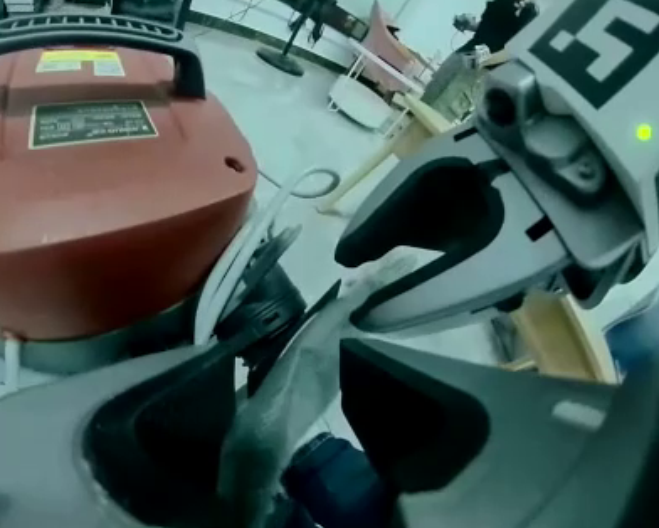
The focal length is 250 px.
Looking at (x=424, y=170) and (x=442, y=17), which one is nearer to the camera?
(x=424, y=170)

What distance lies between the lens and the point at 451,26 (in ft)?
7.71

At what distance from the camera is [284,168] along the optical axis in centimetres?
90.7

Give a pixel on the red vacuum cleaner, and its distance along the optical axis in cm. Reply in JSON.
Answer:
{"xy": [79, 189], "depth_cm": 6.4}

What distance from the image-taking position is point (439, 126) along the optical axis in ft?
1.85

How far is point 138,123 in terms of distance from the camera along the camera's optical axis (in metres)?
0.09

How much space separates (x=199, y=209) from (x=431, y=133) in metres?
0.63

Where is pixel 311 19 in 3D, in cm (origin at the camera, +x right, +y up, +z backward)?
(-7.9, 224.7, -168.7)

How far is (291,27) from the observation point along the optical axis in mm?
1672

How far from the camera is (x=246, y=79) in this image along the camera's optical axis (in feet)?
3.73

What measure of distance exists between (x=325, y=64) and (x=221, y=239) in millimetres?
3008

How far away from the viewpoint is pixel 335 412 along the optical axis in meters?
0.58

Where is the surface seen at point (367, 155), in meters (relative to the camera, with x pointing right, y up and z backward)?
(0.243, 0.646, -1.440)

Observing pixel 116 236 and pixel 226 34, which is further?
pixel 226 34

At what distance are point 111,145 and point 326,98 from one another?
198.1 cm

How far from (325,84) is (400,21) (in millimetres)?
1634

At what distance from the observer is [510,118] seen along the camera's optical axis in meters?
0.09

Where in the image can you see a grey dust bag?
[266, 426]

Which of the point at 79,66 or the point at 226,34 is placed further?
the point at 226,34
